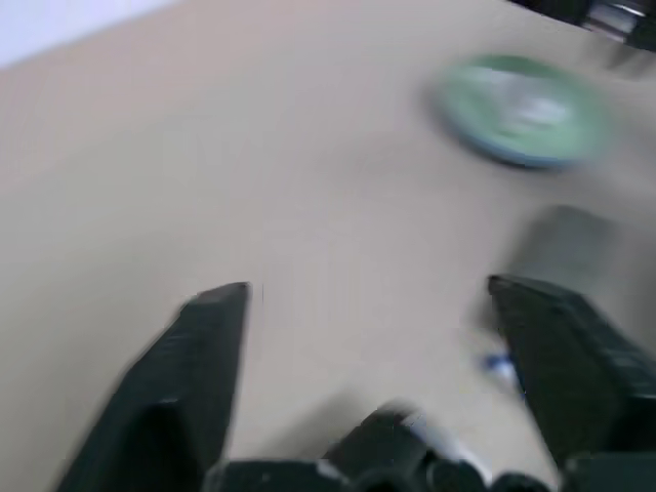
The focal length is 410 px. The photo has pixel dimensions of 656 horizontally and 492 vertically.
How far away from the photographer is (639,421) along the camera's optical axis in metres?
0.060

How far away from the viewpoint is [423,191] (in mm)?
371

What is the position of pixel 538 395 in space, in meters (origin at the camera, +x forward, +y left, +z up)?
(0.081, -0.043, -0.030)

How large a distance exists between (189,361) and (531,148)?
0.409 metres

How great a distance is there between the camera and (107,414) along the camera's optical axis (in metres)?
0.059

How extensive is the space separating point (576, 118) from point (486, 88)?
100 millimetres

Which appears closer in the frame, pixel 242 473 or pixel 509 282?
pixel 242 473

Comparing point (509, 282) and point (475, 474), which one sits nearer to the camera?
point (475, 474)

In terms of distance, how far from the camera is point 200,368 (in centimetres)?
6.5

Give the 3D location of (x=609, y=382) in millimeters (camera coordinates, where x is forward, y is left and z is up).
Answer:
(62, -44, -21)

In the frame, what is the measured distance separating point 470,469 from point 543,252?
0.302 meters

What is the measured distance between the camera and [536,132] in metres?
0.405

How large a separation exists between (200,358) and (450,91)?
1.431 ft

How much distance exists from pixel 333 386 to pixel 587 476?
0.218 meters

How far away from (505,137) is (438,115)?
77 millimetres

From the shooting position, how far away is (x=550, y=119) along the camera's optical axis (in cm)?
41.9

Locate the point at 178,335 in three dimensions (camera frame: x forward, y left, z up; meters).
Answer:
(0.071, 0.026, -0.015)

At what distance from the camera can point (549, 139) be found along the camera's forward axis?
1.313 feet

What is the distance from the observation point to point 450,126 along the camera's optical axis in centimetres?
42.6

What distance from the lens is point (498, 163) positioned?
1.312ft

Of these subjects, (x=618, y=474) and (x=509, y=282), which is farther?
(x=509, y=282)
